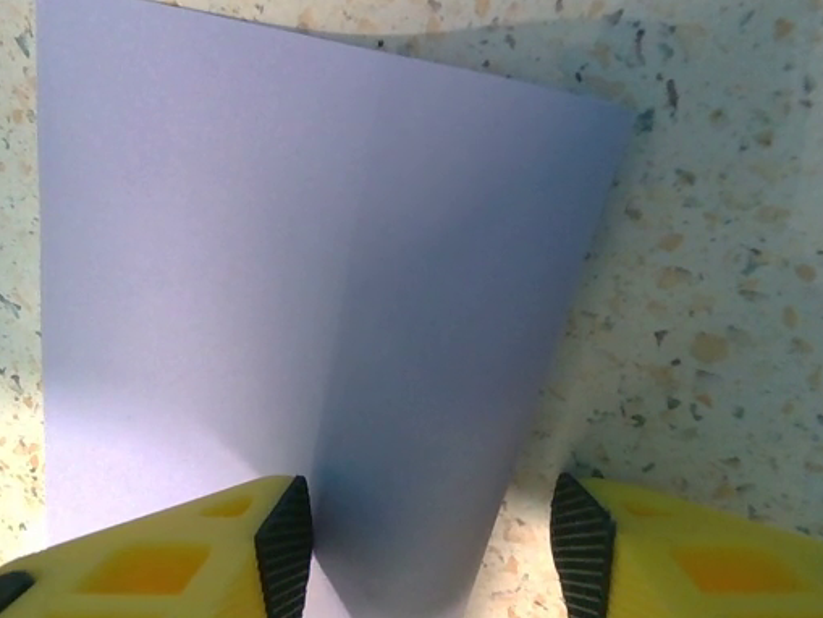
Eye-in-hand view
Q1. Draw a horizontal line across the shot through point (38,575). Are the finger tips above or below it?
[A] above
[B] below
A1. A

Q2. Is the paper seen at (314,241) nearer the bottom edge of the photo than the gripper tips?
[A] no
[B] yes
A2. A

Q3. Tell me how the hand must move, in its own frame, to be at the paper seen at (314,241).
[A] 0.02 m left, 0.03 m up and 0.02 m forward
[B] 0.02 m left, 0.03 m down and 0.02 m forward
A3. A

